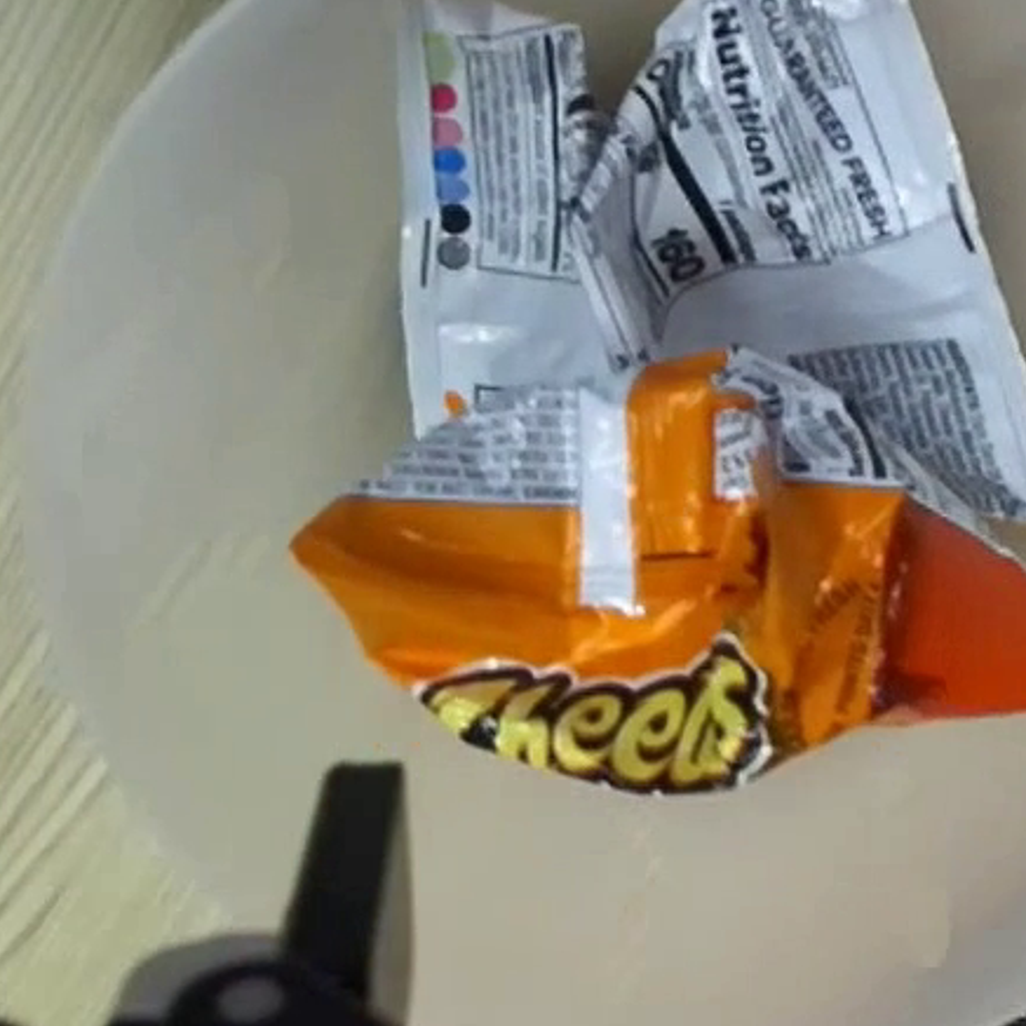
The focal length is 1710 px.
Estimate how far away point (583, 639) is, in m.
0.265
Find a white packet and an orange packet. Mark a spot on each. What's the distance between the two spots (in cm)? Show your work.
White packet: at (778, 221), depth ≈ 27.8 cm
Orange packet: at (663, 581), depth ≈ 25.9 cm
Difference across the image ≈ 6.2 cm
Depth difference = 27.8 - 25.9 = 1.9 cm
Total distance = sqrt(difference across the image^2 + depth difference^2) = sqrt(6.2^2 + 1.9^2) = 6.5 cm
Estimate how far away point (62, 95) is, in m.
0.335
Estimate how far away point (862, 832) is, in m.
0.332
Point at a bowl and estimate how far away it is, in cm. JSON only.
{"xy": [799, 926], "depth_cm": 31.8}
